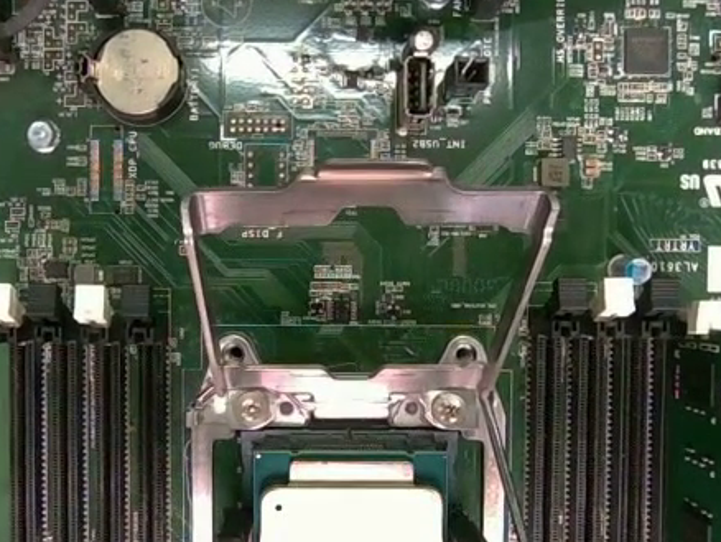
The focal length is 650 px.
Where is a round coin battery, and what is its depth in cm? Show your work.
Location: (135, 73)
Edge pixels: (101, 40), (174, 112)
Span in the image = √((174 - 101)² + (112 - 40)²) = 103 px
Actual span ≈ 2.3 cm
Distance from the camera = focal length × actual span / span in the image = 650 × 2.3 / 103 = 14.5 cm
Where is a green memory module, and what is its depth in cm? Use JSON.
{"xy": [708, 475], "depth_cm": 13.9}
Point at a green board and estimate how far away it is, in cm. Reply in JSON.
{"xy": [331, 96], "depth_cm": 15.8}
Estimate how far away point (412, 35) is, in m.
0.148
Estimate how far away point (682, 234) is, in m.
0.158
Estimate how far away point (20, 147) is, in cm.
15.7
